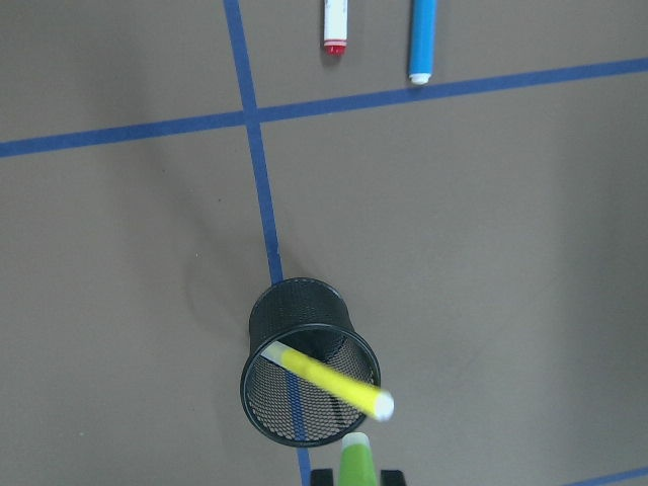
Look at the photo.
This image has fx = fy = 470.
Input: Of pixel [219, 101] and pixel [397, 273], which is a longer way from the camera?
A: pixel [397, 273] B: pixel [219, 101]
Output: A
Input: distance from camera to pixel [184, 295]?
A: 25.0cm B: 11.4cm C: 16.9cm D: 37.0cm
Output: D
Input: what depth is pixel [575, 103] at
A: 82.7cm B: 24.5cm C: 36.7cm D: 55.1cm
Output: C
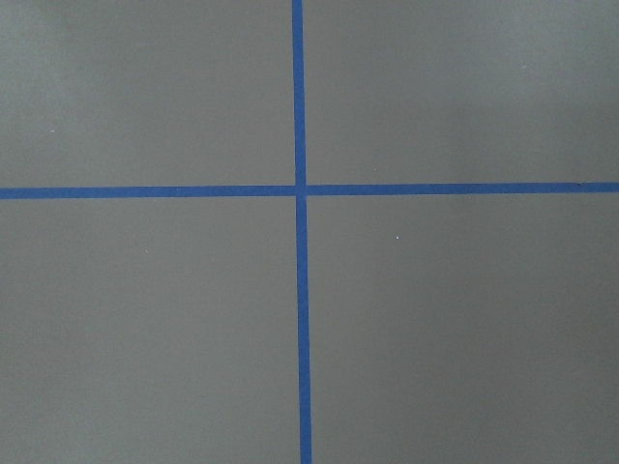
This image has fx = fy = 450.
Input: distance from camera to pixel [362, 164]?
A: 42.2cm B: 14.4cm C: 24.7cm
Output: A
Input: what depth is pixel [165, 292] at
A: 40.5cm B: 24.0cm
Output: A
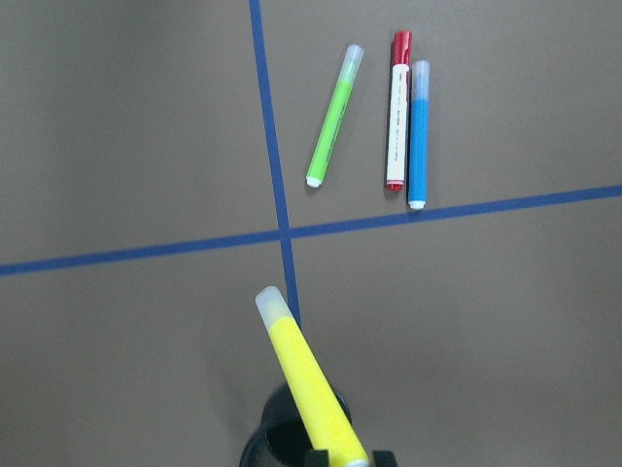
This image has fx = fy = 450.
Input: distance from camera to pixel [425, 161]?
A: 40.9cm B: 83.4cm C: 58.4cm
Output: A
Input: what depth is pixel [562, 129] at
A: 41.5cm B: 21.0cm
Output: A
